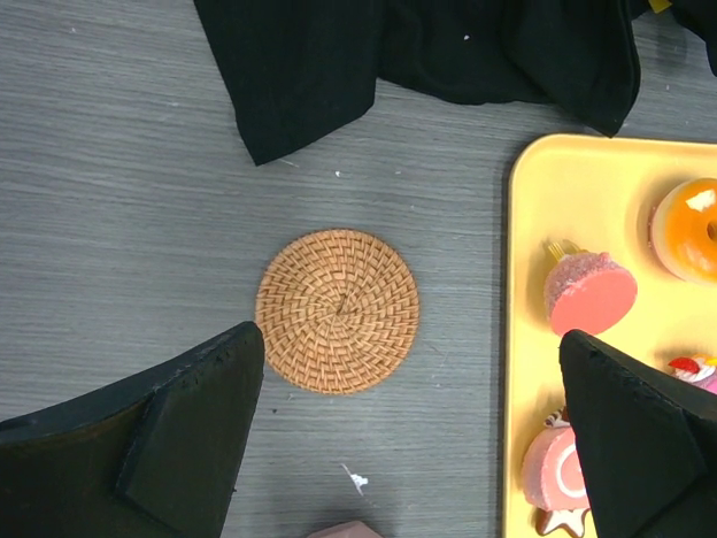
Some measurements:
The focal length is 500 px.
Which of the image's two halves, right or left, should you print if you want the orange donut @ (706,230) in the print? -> Right.
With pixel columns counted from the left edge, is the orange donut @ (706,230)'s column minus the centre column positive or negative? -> Positive.
